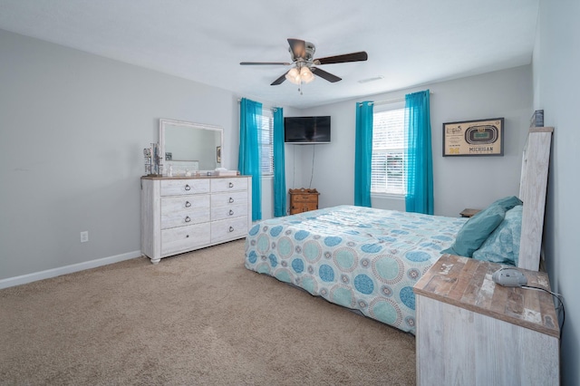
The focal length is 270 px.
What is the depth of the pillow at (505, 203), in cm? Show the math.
Edge pixels: (492, 205), (517, 197)
Physical size ≈ 21.9 cm
Size in pixels = √((517 - 492)² + (205 - 197)²) = 26 px
Distance from the camera = focal length · physical size / size in pixels = 270 · 21.9 / 26 = 227.4 cm
